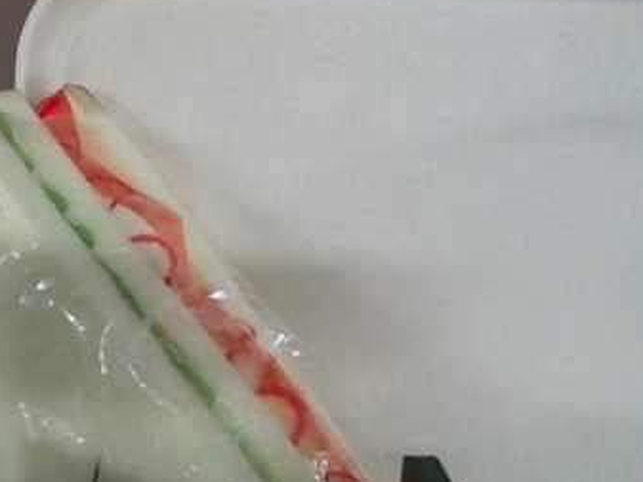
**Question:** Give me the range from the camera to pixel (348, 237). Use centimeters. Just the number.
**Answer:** 21.1

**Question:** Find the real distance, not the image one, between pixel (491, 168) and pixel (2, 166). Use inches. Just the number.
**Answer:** 5.1

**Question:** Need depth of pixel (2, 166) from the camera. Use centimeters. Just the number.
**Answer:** 15.0

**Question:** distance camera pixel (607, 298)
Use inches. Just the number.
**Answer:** 8.4

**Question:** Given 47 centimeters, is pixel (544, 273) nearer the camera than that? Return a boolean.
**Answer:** true

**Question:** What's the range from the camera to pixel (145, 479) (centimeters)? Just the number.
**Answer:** 14.2

